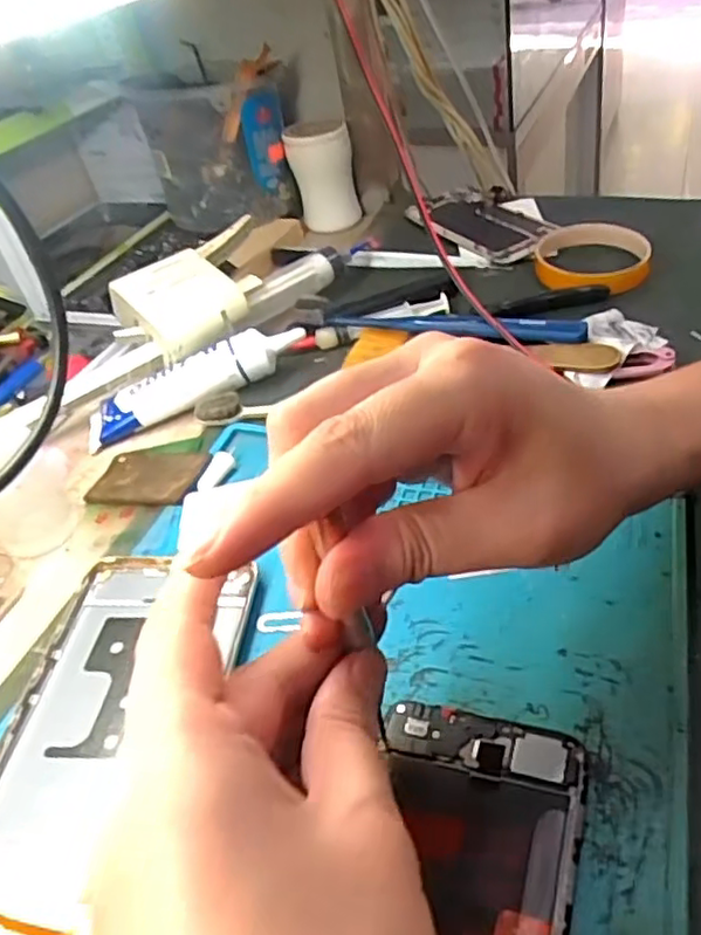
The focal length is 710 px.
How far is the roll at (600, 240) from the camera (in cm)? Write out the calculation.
Edges: (532, 253), (650, 262)
True size across the line of sight ≈ 8.6 cm
Size in pixels = √((650 − 532)² + (262 − 253)²) = 118 px
Depth = focal length × true size / size in pixels = 710 × 8.6 / 118 = 51.7 cm
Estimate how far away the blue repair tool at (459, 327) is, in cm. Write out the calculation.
Edges: (330, 322), (588, 334)
True size across the line of sight ≈ 16.1 cm
Size in pixels = √((588 − 330)² + (334 − 322)²) = 258 px
Depth = focal length × true size / size in pixels = 710 × 16.1 / 258 = 44.3 cm
